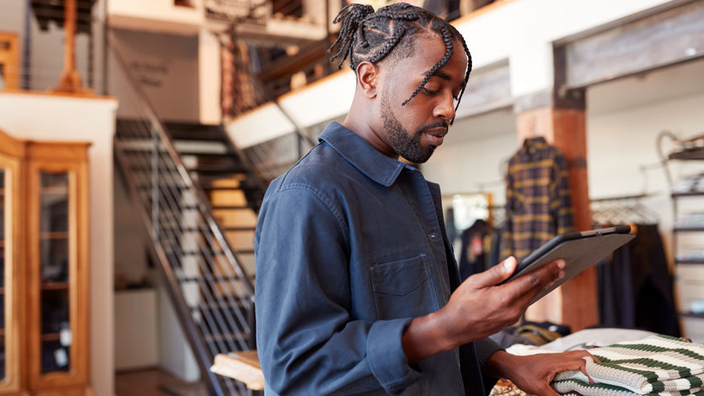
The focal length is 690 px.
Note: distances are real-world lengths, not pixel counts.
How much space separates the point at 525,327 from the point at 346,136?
4.01 ft

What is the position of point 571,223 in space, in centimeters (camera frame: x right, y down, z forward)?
(129, 15, 409)

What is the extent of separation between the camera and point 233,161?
774 cm

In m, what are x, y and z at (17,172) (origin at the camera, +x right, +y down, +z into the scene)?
(-2.60, -0.20, 5.35)

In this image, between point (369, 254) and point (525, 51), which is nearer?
point (369, 254)

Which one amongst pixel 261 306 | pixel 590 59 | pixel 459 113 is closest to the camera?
pixel 261 306

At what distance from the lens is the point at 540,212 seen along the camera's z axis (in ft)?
13.7

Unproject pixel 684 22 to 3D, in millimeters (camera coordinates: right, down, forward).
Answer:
(1631, -864, 3428)

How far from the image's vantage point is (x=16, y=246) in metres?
5.30

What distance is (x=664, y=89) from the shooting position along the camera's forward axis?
17.2 ft

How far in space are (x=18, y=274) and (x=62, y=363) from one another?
0.79 m

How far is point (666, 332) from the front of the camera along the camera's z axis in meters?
5.37

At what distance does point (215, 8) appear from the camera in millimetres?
9237

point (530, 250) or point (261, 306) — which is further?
point (530, 250)

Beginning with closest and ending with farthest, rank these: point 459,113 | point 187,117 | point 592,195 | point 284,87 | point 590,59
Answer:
point 590,59 < point 459,113 < point 592,195 < point 284,87 < point 187,117

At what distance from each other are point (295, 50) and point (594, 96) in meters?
5.14

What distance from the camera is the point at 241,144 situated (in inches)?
308

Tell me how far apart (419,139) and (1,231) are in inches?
202

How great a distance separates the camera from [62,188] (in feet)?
18.3

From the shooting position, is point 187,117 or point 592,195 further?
point 187,117

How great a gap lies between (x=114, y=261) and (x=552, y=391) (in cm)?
862

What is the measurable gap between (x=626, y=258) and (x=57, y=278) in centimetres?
448

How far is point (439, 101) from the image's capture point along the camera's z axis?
3.59ft
